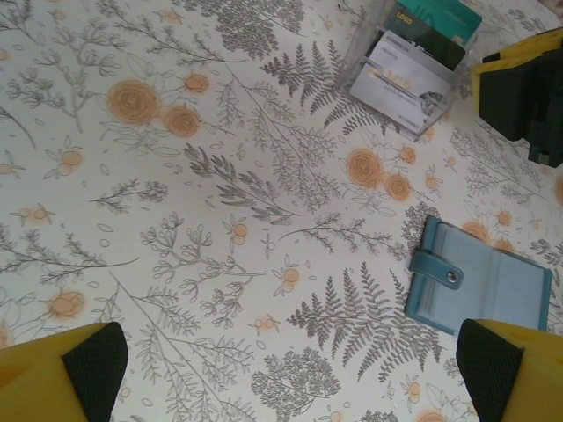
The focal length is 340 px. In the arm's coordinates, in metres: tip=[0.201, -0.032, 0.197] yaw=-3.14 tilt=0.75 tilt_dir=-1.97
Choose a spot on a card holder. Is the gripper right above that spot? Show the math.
Card holder: pixel (466, 279)
Spot straight below the gripper: (207, 307)
Offset right in the picture ~ 0.245 m
Offset up in the picture ~ 0.020 m
Picture right, in the arm's axes = (cos(yaw), sin(yaw)) = (cos(-3.14), sin(-3.14)) = (-1.000, -0.002)
Picture up, in the arm's axes = (-sin(yaw), cos(yaw)) = (0.002, -1.000)
Move = offset right * picture right + offset up * picture up = 0.245 * (-1.000, -0.002) + 0.020 * (0.002, -1.000) = (-0.245, -0.020) m
Goal = tip + move = (0.201, -0.032) + (-0.245, -0.020) = (-0.044, -0.052) m
Length of the move = sqrt((-0.245)**2 + (-0.020)**2) = 0.246 m
Lined up (within 0.02 m)? 0.246 >= 0.02, so no
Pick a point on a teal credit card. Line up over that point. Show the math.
Teal credit card: pixel (449, 17)
Spot straight below the gripper: (207, 307)
Offset right in the picture ~ 0.215 m
Offset up in the picture ~ 0.272 m
Picture right, in the arm's axes = (cos(yaw), sin(yaw)) = (cos(-3.14), sin(-3.14)) = (-1.000, -0.002)
Picture up, in the arm's axes = (-sin(yaw), cos(yaw)) = (0.002, -1.000)
Move = offset right * picture right + offset up * picture up = 0.215 * (-1.000, -0.002) + 0.272 * (0.002, -1.000) = (-0.214, -0.272) m
Goal = tip + move = (0.201, -0.032) + (-0.214, -0.272) = (-0.013, -0.304) m
Length of the move = sqrt((-0.214)**2 + (-0.272)**2) = 0.346 m
Lined up to begin with (within 0.02 m)? 0.346 >= 0.02, so no
